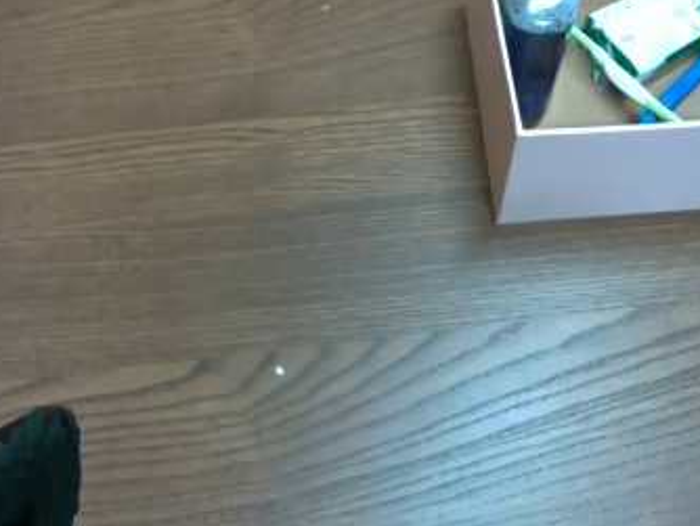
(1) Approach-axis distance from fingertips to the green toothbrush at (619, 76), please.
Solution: About 0.367 m
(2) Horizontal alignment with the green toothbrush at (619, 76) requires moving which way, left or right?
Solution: Right
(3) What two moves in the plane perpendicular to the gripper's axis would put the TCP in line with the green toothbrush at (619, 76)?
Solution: Right 0.128 m, down 0.050 m
